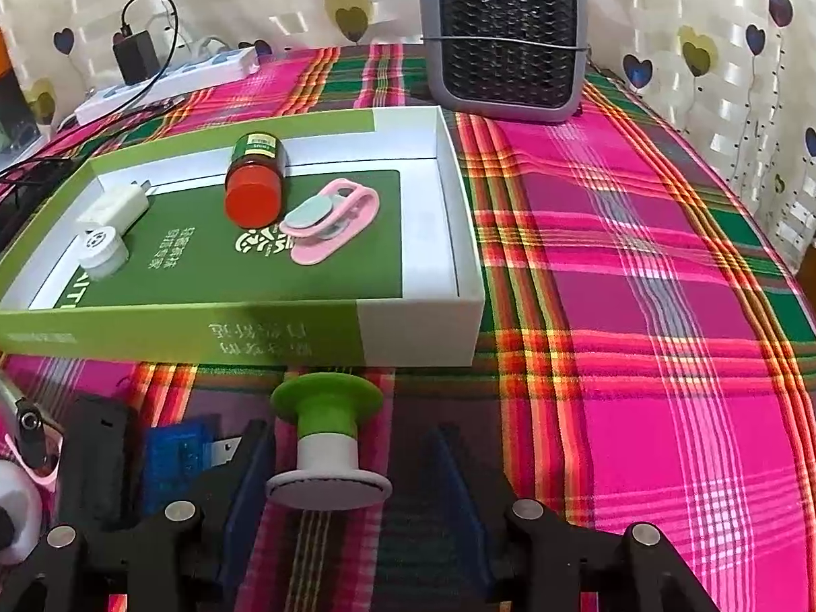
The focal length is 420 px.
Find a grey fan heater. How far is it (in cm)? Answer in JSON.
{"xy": [503, 13], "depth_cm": 19.7}
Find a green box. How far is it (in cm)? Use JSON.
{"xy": [428, 326], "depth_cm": 12.3}
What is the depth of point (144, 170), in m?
0.241
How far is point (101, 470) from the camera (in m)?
0.107
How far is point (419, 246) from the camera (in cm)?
18.0
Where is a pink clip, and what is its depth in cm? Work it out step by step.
Location: (316, 240)
Endpoints: (290, 252), (369, 187)
Size in pixels = √((369 - 290)² + (252 - 187)²) = 102 px
Real size ≈ 4.6 cm
Distance = focal length · real size / size in pixels = 420 · 4.6 / 102 = 18.9 cm
